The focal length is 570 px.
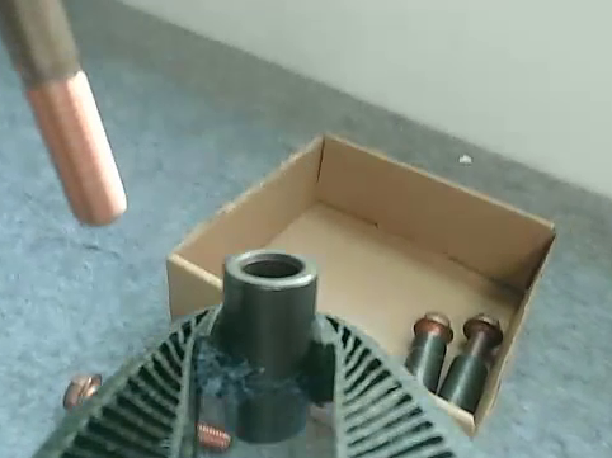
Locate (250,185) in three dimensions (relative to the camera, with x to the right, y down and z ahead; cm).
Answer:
(-4.0, -3.2, 41.7)

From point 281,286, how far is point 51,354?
22.3 cm

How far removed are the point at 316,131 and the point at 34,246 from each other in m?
0.244

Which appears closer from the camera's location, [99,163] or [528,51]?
[99,163]

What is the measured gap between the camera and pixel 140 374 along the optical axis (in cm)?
10.1

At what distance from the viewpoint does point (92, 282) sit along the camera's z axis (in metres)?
0.325

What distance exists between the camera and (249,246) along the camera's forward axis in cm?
34.0

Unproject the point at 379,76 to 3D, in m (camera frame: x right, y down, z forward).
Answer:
(0.066, -0.139, 0.517)

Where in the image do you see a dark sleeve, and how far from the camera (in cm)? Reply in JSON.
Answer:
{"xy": [267, 341], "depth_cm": 10.8}

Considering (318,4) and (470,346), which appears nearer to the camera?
(470,346)

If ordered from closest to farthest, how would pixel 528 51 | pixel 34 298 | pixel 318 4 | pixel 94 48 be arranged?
pixel 34 298
pixel 528 51
pixel 318 4
pixel 94 48

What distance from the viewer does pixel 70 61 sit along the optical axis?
0.295ft

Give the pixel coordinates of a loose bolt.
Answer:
(80, 388)

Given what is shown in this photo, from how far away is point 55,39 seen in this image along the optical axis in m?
0.087

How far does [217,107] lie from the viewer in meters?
0.507

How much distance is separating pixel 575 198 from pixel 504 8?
0.154 meters

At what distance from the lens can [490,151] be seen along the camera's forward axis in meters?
0.486

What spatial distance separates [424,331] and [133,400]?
8.85 inches

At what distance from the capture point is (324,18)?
524 millimetres
